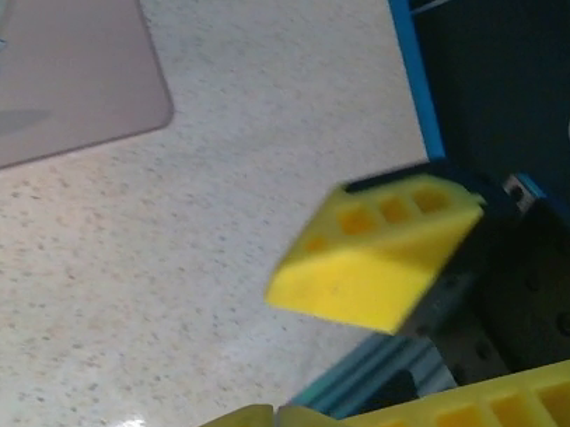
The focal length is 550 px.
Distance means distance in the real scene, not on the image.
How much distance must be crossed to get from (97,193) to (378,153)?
0.34m

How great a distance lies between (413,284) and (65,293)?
0.808 feet

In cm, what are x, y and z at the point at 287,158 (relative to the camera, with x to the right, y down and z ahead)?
(0.2, -4.9, 49.8)

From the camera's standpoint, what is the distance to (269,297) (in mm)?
151

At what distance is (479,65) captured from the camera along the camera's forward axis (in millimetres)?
667

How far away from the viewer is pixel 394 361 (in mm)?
579

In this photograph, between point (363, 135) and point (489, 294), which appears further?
point (363, 135)

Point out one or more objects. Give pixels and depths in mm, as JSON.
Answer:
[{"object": "pink box", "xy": [31, 53], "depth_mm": 255}]

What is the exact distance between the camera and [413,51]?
68.9 cm

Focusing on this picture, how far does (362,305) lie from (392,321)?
1.9cm

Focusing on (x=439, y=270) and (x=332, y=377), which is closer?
(x=439, y=270)

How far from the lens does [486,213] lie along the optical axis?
15.7 cm

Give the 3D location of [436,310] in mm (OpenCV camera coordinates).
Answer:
(52, 33, 187)

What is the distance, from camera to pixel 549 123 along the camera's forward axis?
2.081 ft

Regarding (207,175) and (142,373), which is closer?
(142,373)

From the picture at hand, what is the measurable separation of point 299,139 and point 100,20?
25.5 cm

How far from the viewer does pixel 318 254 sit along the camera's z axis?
0.15 meters

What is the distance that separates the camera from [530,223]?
164 millimetres
